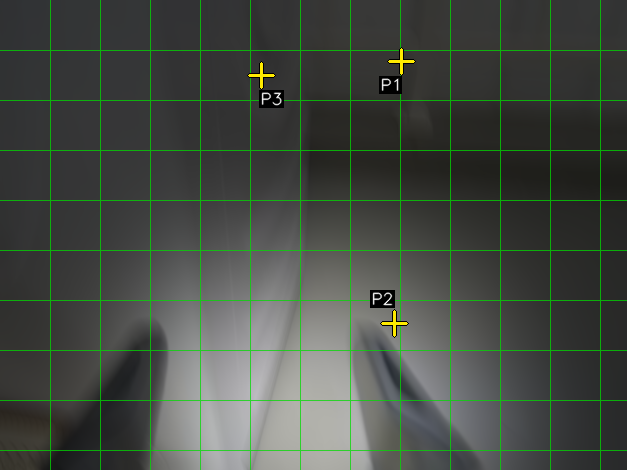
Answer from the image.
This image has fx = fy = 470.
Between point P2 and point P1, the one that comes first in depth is point P2.
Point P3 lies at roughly 31.5 cm from the camera.
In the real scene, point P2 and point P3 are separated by 40.3 cm, point to point.
